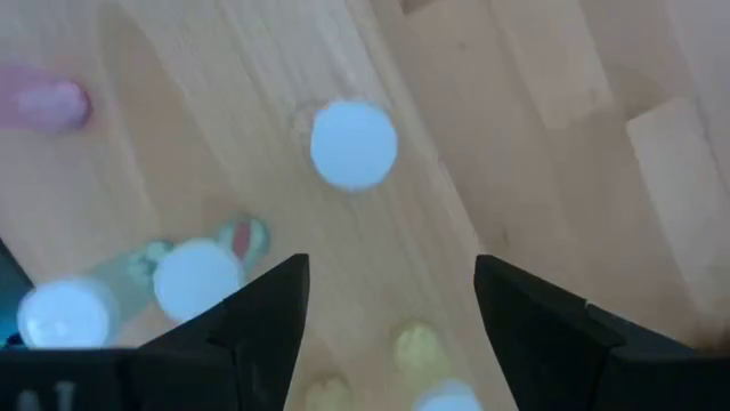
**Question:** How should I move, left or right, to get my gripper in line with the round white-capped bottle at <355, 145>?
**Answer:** I'd say left.

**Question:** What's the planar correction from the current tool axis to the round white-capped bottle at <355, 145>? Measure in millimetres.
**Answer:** Move 14 mm to the left and 34 mm up.

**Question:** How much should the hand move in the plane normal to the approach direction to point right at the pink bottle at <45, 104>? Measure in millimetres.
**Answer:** Aligning the claw with the pink bottle at <45, 104> in the gripper frame takes 133 mm to the left and 42 mm up.

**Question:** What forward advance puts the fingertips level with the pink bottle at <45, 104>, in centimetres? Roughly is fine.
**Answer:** About 5 cm along the axis.

